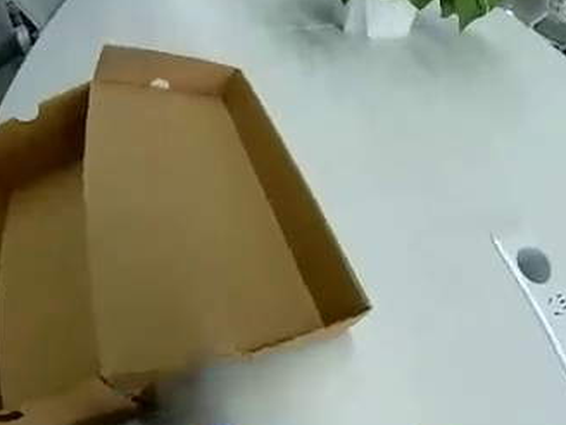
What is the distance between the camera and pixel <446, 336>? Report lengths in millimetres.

243

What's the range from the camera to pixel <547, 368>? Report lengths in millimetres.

218

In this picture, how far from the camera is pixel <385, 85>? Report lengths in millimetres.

445

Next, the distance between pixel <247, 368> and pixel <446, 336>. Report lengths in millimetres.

150

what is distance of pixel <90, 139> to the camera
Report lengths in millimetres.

257

